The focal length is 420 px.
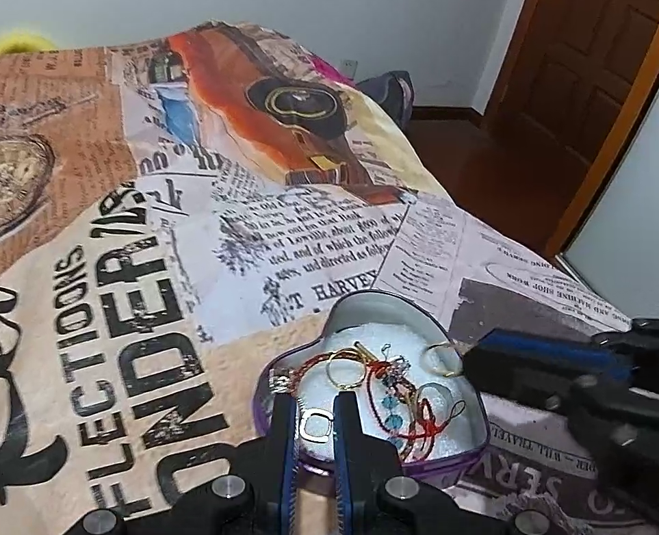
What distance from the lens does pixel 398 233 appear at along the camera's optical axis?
0.957ft

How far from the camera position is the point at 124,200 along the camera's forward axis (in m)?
0.31

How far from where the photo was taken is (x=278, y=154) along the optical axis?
0.53m

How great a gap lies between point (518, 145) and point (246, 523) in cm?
212.4

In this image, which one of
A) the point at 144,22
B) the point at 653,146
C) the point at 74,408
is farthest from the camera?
the point at 144,22

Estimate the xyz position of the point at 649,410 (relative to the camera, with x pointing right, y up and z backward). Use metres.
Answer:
(0.083, -0.035, -0.081)

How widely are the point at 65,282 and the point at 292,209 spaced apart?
157 millimetres

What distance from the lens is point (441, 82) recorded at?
1865 millimetres

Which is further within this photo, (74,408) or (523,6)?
(523,6)

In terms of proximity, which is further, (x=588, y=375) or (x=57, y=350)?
(x=57, y=350)

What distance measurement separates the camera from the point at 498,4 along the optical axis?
1.61m

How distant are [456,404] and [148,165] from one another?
0.33 metres

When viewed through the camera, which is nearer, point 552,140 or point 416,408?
point 416,408

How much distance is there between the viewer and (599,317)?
24.5 centimetres

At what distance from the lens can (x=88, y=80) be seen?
19.18 inches

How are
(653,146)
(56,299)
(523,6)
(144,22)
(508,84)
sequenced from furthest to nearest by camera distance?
1. (508,84)
2. (523,6)
3. (144,22)
4. (653,146)
5. (56,299)

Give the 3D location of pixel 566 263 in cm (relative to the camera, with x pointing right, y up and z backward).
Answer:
(74.9, 2.4, -118.3)

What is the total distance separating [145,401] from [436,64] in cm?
198.0

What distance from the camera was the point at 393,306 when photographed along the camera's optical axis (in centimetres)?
20.8

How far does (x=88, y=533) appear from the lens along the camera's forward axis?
0.06 meters

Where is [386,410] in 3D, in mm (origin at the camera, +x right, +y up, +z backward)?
(25, -61, -173)

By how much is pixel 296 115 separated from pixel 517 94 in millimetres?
1655

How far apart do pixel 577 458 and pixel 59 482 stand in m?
0.25
